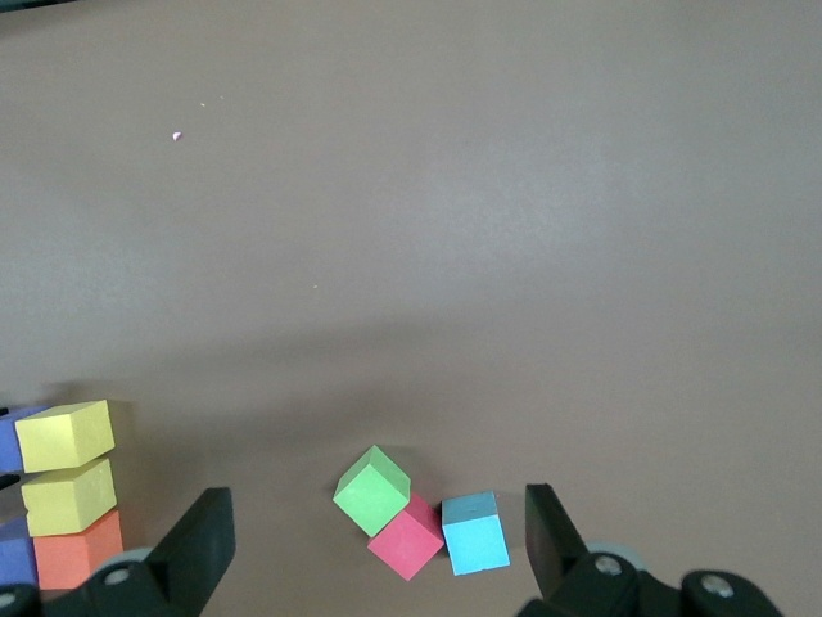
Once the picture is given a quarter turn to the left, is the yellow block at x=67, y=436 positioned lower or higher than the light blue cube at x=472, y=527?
lower
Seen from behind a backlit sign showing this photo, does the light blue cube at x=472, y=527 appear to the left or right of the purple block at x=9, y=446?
left
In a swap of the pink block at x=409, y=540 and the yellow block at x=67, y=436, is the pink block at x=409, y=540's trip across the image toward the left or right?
left
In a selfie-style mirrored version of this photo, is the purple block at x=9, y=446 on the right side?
yes
